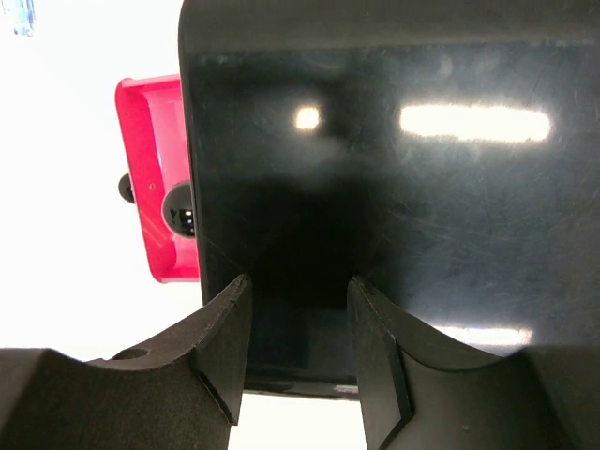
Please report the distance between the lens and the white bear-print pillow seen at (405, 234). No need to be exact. White bear-print pillow not visible.
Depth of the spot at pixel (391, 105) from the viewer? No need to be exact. 131 mm.
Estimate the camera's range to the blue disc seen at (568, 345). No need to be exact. Not visible.
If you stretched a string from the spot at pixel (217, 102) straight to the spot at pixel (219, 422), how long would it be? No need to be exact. 107 mm.
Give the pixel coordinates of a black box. (394, 206)
